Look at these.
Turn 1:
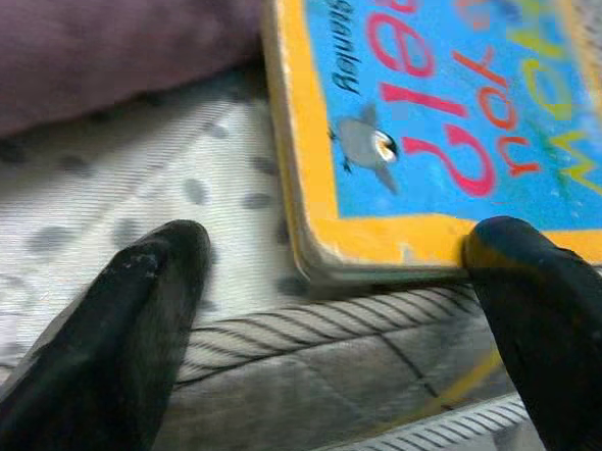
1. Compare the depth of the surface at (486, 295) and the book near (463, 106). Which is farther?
book near (463, 106)
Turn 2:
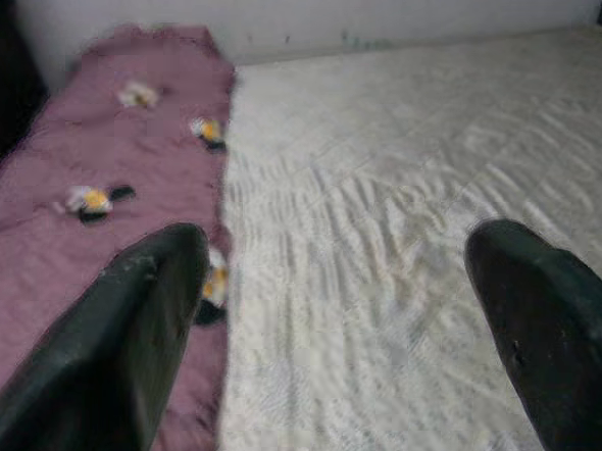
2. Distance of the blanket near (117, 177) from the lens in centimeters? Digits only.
83.2
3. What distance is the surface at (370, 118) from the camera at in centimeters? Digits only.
97.0
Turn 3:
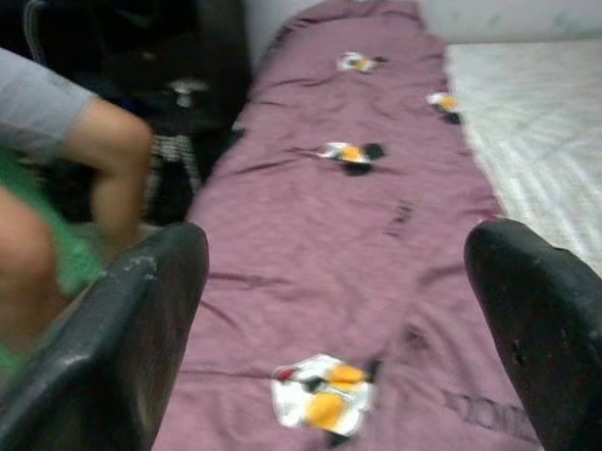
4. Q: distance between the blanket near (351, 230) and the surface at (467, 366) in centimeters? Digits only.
28.0
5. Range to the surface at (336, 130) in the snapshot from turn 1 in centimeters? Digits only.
10.5
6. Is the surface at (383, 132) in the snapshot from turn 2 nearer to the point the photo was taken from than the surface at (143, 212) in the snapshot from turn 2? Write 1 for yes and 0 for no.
0
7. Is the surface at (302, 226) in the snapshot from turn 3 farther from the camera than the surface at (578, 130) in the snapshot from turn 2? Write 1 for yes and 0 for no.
0
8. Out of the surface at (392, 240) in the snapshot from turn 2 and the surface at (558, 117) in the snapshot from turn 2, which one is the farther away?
surface at (558, 117) in the snapshot from turn 2
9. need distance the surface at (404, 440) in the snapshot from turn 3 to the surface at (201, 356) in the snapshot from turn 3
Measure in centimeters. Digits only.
23.8
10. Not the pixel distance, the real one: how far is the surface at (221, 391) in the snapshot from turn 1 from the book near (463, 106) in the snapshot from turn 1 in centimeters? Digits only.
11.0
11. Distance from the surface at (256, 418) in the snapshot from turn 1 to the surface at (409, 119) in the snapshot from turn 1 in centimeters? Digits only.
8.8
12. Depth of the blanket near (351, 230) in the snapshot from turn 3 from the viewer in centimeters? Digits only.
62.3
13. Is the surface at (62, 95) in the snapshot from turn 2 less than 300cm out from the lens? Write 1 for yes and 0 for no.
1
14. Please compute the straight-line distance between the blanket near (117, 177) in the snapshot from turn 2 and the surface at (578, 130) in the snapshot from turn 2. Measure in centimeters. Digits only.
95.0
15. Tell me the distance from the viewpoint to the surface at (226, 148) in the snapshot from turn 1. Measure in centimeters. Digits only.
12.5
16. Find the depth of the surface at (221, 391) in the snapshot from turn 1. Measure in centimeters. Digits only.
8.5
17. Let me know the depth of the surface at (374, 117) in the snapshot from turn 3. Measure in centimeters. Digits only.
89.6
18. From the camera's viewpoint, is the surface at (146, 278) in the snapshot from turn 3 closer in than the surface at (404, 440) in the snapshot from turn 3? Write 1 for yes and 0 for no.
1
